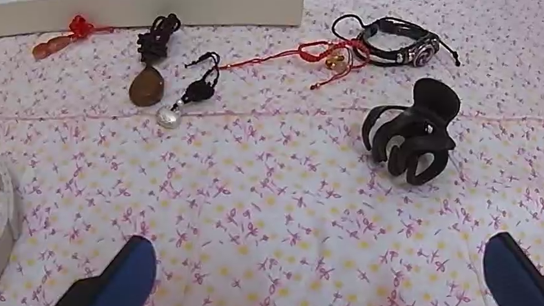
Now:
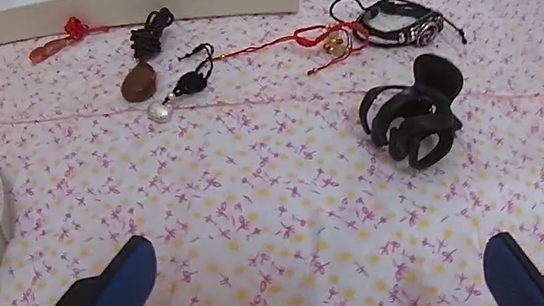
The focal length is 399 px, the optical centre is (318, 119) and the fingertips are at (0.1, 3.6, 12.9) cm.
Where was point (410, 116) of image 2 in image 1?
[410, 136]
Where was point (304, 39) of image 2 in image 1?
[308, 54]
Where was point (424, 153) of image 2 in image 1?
[420, 170]
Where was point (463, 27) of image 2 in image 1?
[457, 49]
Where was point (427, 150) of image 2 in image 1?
[423, 168]
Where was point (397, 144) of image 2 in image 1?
[397, 162]
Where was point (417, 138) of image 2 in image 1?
[415, 156]
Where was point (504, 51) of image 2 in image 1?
[495, 74]
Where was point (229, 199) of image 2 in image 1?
[238, 206]
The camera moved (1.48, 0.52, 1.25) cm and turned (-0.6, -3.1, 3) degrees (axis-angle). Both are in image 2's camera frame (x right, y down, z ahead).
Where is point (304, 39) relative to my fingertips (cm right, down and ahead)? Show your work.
In image 1: (308, 54)
Lens distortion: small
With the camera's turn undone = (308, 54) rotated by (0.6, 3.1, -3) degrees = (326, 50)
Disparity in x = 326 − 304 = 22 px
Pixels from centre = 326 − 318 = 8 px
Depth = (focal length × move right − pixels from centre × move ahead) ÷ disparity = (399 × 1.48 − 8 × 1.25) ÷ 22 = (590.52 − 10) ÷ 22 = 580.52 ÷ 22 = 26.4 cm
Right of the camera = (x − centre x) × depth ÷ focal length = (304 − 318) × 26.4 ÷ 399 = -0.9 cm
Down from the camera = (y − centre y) × depth ÷ focal length = (39 − 119) × 26.4 ÷ 399 = -5.3 cm
From the fingertips = (right, down, depth) − fingertips = (-0.9, -5.3, 26.4) − (0.1, 3.6, 12.9) = (-1.0, -8.9, 13.5) cm
Between the fingers? no
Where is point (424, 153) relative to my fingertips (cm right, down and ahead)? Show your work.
In image 1: (420, 170)
Lens distortion: small
With the camera's turn undone = (420, 170) rotated by (0.6, 3.1, -3) degrees = (446, 160)
Disparity in x = 446 − 424 = 22 px
Pixels from centre = 446 − 318 = 128 px
Depth = (focal length × move right − pixels from centre × move ahead) ÷ disparity = (399 × 1.48 − 128 × 1.25) ÷ 22 = (590.52 − 160) ÷ 22 = 430.52 ÷ 22 = 19.6 cm
Right of the camera ≈ 5.4 cm
Down from the camera ≈ 1.7 cm
From the fingertips = (right, down, depth) − fingertips = (5.4, 1.7, 19.6) − (0.1, 3.6, 12.9) = (5.3, -1.9, 6.7) cm
Between the fingers? no
